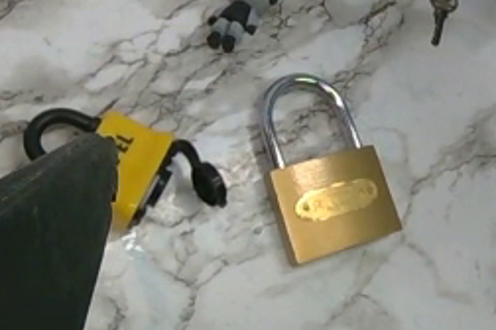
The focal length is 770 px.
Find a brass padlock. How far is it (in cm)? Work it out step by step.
Position in the image: (337, 207)
Endpoints: (290, 75), (348, 248)
Apparent size = sqrt((348 - 290)**2 + (248 - 75)**2) = 182 px
Physical size ~ 10.2 cm
Distance = focal length * physical size / apparent size = 770 * 10.2 / 182 = 43.2 cm
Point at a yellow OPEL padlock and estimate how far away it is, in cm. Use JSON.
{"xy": [144, 167], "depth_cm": 35.4}
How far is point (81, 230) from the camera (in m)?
0.132
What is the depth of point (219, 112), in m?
0.414
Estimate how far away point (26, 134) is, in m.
0.351
